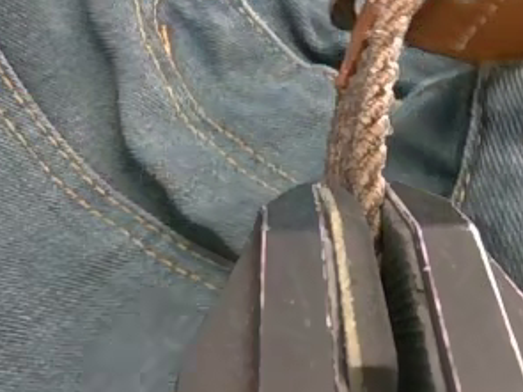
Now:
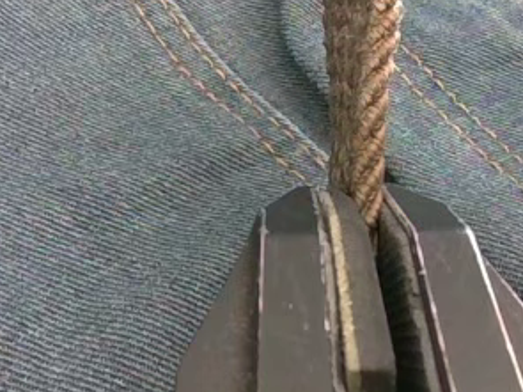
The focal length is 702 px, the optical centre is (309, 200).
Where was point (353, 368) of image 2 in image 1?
on the gripper
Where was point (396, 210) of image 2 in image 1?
on the gripper
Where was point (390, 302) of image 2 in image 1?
on the gripper
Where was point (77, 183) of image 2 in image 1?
out of view
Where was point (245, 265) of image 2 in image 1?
on the gripper
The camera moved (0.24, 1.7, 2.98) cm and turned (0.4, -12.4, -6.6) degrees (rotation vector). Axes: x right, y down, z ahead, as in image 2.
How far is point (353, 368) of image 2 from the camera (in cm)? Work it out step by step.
Same point in image 1: it moves with the camera, so can't triangulate
Estimated depth ≈ 6.1 cm
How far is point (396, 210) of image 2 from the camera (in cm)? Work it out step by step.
Same point in image 1: it moves with the camera, so can't triangulate
Estimated depth ≈ 7.9 cm
